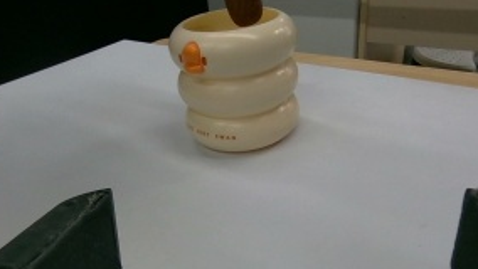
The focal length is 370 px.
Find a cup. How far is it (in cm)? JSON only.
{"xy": [233, 59], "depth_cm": 26.1}
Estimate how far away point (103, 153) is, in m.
0.34
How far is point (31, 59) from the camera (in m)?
1.17
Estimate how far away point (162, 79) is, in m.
0.48
